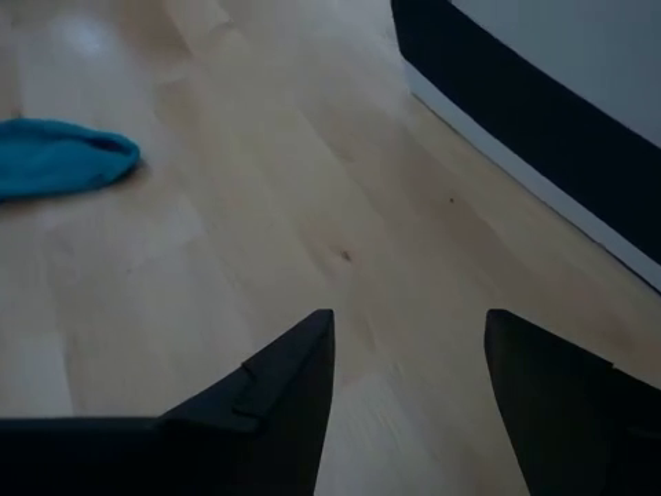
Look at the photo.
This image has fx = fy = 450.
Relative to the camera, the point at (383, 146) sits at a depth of 29 cm.
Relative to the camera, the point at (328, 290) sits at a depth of 23 cm.
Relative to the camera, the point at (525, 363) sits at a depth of 8 cm.
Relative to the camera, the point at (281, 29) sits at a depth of 40 cm.
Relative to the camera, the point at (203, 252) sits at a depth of 26 cm.
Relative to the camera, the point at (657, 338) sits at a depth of 19 cm.
